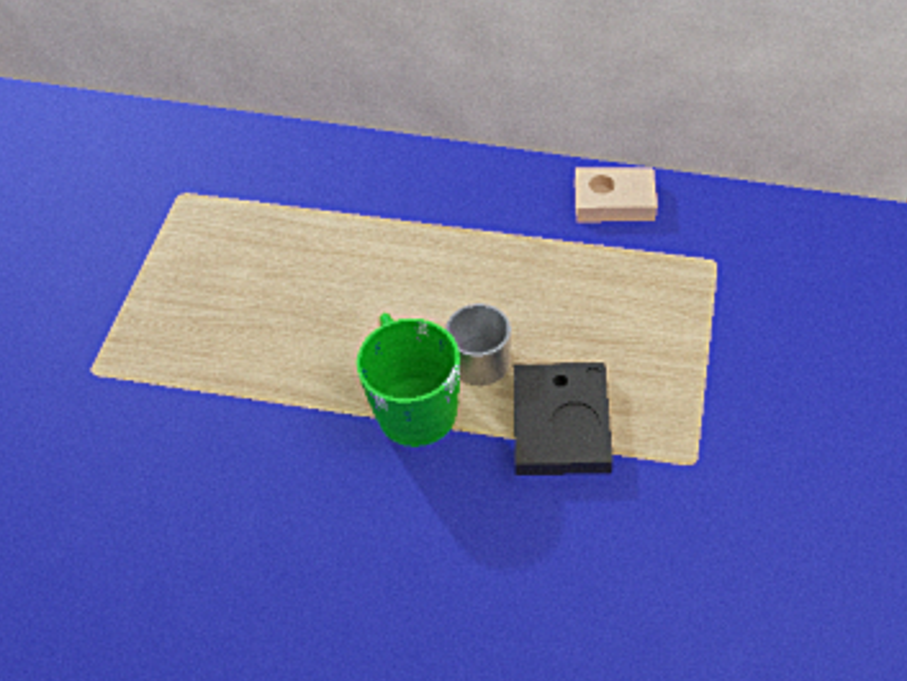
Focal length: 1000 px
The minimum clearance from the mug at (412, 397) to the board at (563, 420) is 0.047 m.
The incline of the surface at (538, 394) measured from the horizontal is 1°.
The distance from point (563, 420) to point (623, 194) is 0.266 m.
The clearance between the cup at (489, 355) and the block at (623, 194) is 0.164 m.
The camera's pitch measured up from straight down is 37°.
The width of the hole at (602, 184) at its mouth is 0.026 m.
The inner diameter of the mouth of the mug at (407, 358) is 0.077 m.
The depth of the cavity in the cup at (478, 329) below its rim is 0.044 m.
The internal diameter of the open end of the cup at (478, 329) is 0.051 m.
